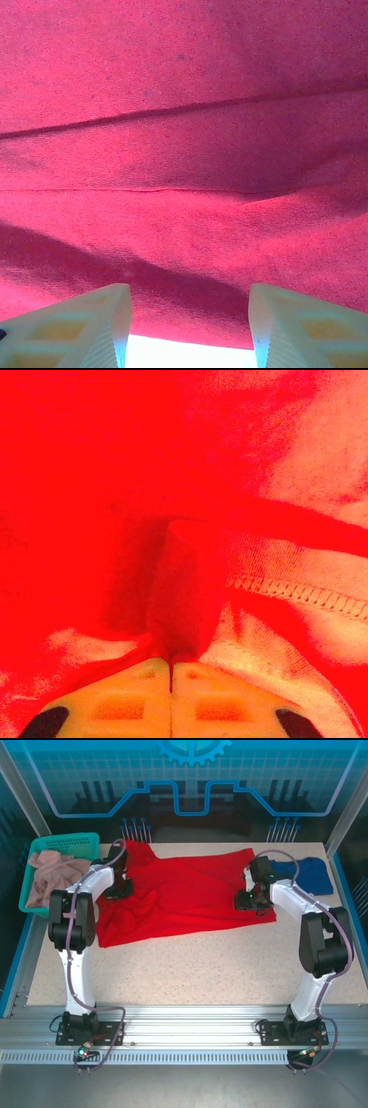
- Estimate depth: the stitched hem at (316, 598). Measure in centimeters.
- 9.9 cm.
- Estimate depth: point (16, 496). Measure in centimeters.
- 10.5 cm.
- Estimate depth: the inside-out t-shirt at (184, 598). Measure in centimeters.
- 9.5 cm.
- Estimate depth: point (307, 640). Measure in centimeters.
- 10.2 cm.
